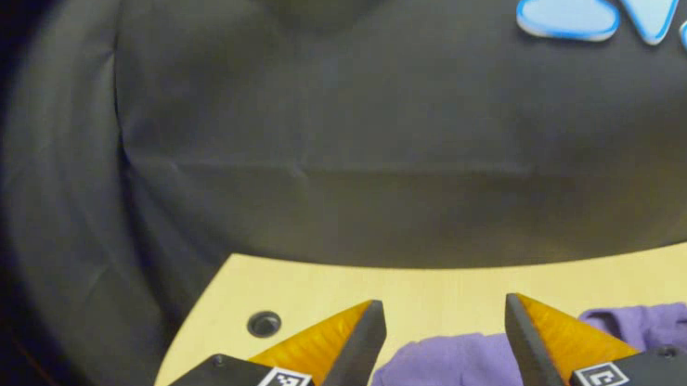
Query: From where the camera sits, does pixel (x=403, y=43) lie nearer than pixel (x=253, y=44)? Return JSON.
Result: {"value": true}
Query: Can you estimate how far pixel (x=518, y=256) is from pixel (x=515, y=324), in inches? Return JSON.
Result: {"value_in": 13.5}
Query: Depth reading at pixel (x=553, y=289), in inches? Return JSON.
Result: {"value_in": 13.3}
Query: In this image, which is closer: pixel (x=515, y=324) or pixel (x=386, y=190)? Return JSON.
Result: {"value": "pixel (x=515, y=324)"}
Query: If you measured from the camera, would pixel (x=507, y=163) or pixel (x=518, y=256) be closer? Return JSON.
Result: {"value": "pixel (x=507, y=163)"}
